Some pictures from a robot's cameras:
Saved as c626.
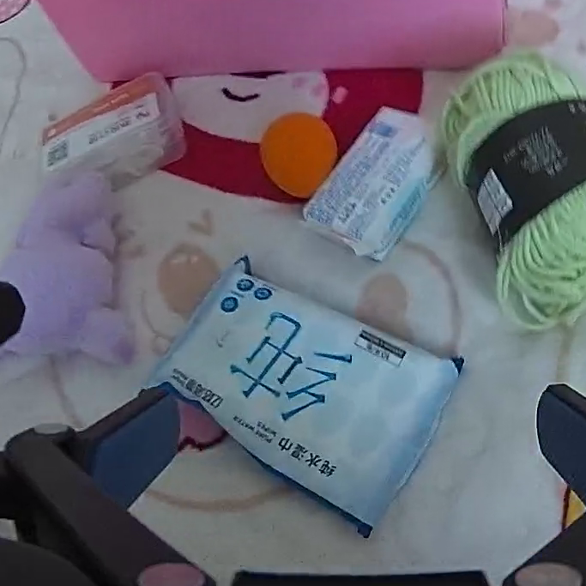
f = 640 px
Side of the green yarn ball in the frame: right.
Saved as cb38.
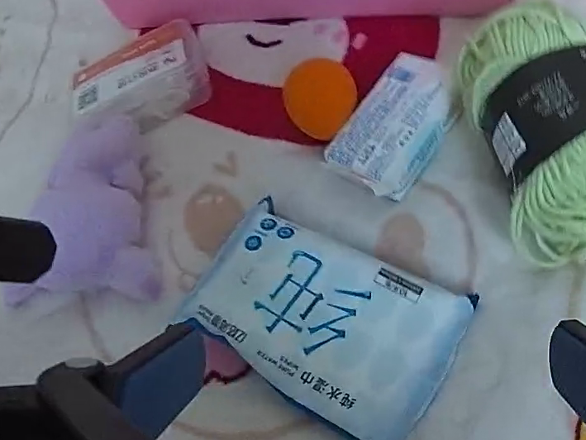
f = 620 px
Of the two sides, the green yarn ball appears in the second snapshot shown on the right.
